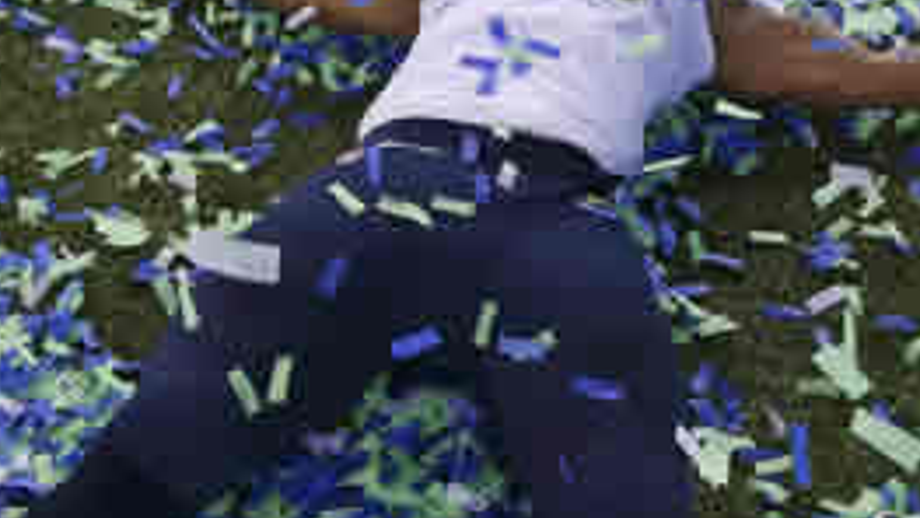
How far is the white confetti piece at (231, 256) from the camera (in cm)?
261.9
